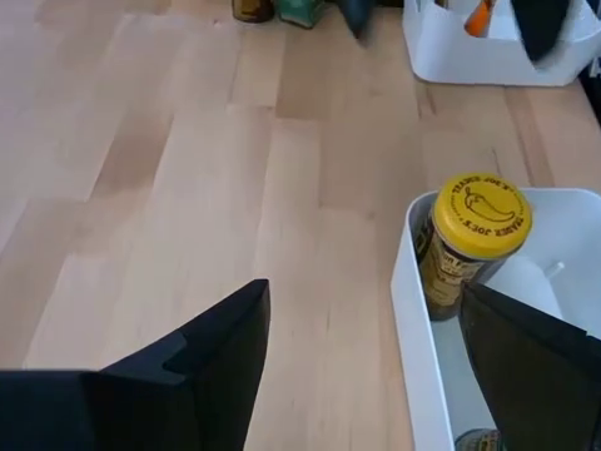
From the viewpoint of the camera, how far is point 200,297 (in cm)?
29.6

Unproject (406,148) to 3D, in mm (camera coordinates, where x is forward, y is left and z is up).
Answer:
(374, -99, 72)

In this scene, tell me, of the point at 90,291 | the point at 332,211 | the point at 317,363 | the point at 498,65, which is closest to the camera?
the point at 317,363

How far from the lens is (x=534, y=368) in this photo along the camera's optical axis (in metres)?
0.071

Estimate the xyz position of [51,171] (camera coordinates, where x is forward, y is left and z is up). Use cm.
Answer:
(35.3, 21.2, 4.6)

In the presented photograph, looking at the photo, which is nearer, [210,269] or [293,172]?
[210,269]

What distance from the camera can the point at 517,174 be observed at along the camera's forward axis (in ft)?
1.186

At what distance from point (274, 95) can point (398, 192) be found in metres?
0.161

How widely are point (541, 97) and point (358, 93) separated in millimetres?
196

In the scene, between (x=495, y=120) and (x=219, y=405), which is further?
(x=495, y=120)

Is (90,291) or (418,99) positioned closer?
(90,291)

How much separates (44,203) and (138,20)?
0.251 metres

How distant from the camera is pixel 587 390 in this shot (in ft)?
0.191

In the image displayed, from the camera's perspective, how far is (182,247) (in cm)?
31.7

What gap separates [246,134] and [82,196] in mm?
148

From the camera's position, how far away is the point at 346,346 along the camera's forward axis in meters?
0.279

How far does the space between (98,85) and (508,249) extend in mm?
400

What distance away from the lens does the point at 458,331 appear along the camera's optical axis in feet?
0.923

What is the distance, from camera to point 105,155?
1.189 feet

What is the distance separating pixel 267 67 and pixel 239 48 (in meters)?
0.043

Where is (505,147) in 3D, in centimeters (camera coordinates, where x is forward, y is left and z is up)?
(37.9, -19.6, 7.5)

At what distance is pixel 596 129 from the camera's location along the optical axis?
0.395m

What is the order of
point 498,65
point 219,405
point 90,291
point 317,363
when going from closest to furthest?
point 219,405
point 317,363
point 90,291
point 498,65
